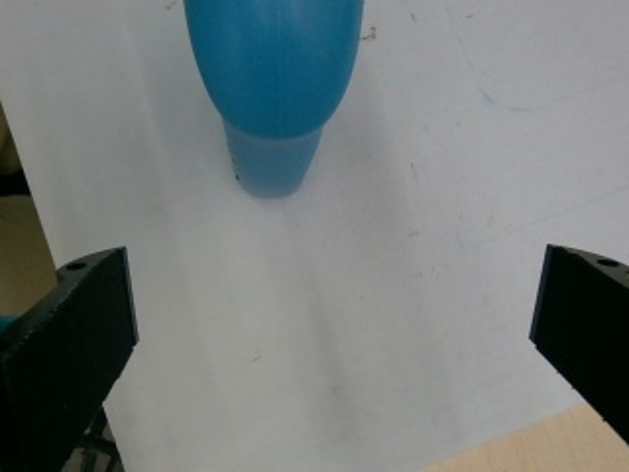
Input: Work out which of point column 427, row 276 and the bottle at column 272, row 59 is closer to the camera. Tell me briefly.
Output: Pretty sure it's the bottle at column 272, row 59.
Input: What's the distance between point column 301, row 311 and the bottle at column 272, row 59? Tell me briefly.
Output: They're about 189 mm apart.
Input: Does point column 327, row 412 fall at a range of less than 200 mm from the camera? Write 1 for yes and 0 for no.
Output: 0
Input: how far away is point column 433, row 380 from the camera in this shot
Tell me briefly.
Output: About 286 mm from the camera.
